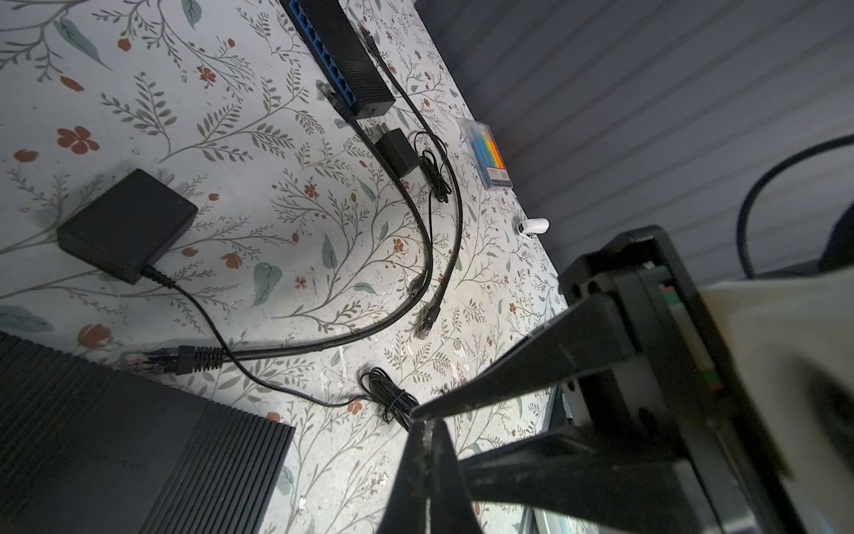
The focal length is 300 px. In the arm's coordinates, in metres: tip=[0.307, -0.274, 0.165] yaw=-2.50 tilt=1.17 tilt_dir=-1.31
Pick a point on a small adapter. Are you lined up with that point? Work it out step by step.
Small adapter: pixel (134, 221)
Going straight down, the gripper lands at: (425, 440)
Gap right in the image ≈ -0.104 m
Gap up in the image ≈ 0.100 m
Image right, in the arm's axes = (cos(yaw), sin(yaw)) = (cos(-2.50), sin(-2.50)) = (-0.801, -0.598)
Image up, in the arm's axes = (-sin(yaw), cos(yaw)) = (0.598, -0.801)
Move = gap right × image right + gap up × image up = -0.104 × (-0.801, -0.598) + 0.100 × (0.598, -0.801) = (0.143, -0.018) m
Goal = tip + move = (0.307, -0.274) + (0.143, -0.018) = (0.450, -0.292) m
Length of the move = √(0.143² + (-0.018)²) = 0.144 m
Lined up (within 0.02 m)? 0.144 ≥ 0.02, so no
